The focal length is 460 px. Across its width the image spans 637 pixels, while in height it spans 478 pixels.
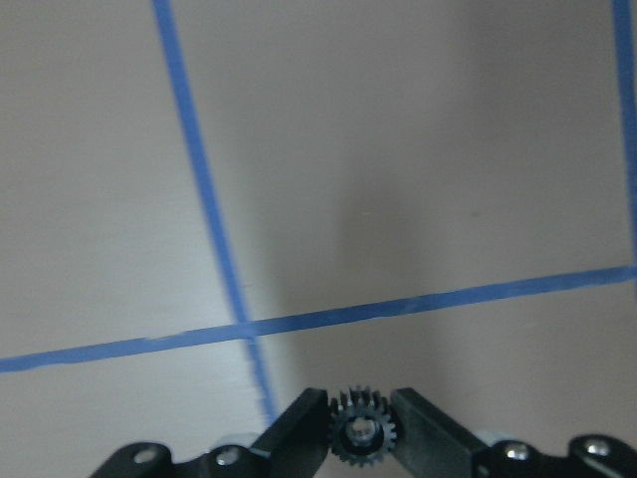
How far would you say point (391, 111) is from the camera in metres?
0.261

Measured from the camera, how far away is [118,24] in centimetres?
25.8

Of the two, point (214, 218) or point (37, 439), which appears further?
point (37, 439)

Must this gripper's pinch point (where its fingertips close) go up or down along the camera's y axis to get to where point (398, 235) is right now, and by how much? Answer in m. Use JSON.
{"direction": "up", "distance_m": 0.061}

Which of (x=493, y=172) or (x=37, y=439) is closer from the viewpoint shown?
(x=493, y=172)

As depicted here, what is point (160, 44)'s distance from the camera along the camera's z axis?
25.9 cm

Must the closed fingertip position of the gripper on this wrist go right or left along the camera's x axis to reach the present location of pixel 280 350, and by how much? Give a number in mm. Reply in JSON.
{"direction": "left", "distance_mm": 38}

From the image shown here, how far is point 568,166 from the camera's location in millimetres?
262

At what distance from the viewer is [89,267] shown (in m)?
0.285

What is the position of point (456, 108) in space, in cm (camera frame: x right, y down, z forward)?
(7.6, -7.5, 25.9)

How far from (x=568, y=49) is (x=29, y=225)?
32.9 cm

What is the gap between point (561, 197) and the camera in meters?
0.266

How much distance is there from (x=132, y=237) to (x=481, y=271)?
211 millimetres

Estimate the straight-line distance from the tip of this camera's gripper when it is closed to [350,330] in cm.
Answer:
12.5

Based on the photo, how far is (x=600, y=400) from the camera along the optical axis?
28.7 cm

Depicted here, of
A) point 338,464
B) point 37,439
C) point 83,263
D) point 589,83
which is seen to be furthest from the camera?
point 37,439

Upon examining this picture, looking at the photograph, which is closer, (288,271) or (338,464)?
(338,464)

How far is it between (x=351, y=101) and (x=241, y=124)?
65 mm

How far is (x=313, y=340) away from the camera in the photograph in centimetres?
28.8

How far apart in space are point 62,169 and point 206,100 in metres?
0.097

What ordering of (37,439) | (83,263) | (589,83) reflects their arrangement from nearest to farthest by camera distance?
(589,83), (83,263), (37,439)

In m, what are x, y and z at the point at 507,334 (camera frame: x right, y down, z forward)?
(0.113, 0.057, 0.282)

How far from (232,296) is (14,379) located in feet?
0.518

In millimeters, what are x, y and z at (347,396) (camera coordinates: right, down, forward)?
(8, 48, 142)

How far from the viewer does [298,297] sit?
28.3 cm

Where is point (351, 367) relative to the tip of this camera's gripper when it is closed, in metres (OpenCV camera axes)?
(0.007, 0.022, 0.130)
